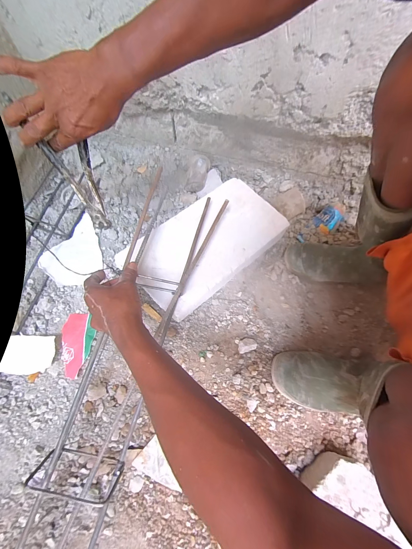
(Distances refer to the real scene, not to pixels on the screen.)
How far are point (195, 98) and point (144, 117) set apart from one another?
0.565 feet

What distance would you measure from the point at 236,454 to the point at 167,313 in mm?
281

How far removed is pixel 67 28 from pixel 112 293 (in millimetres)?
555

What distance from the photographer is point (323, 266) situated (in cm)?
52.5

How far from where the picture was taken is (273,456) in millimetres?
193

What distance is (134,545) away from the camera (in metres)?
0.39

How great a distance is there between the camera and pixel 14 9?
450 mm

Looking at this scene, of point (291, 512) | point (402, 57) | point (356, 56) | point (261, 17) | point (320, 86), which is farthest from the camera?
point (320, 86)

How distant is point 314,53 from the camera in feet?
1.32

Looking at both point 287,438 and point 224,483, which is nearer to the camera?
point 224,483

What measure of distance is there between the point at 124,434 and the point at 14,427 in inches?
8.62

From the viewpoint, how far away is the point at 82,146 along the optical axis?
1.133ft

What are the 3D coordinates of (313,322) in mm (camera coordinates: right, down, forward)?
(250, 111, 532)

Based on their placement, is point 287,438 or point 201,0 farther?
point 287,438

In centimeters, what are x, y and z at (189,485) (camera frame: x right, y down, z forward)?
(-1.2, 15.4, 16.7)

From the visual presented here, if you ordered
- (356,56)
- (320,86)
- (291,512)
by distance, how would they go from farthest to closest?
(320,86) > (356,56) > (291,512)

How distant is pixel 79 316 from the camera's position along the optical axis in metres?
0.52

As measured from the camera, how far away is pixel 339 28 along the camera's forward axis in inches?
14.27

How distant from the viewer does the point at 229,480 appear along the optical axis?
0.520ft

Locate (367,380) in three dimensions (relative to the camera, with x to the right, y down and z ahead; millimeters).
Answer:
(229, 150, 325)

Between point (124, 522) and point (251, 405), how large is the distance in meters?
0.30

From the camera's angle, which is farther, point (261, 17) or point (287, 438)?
point (287, 438)

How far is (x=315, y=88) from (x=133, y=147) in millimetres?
521
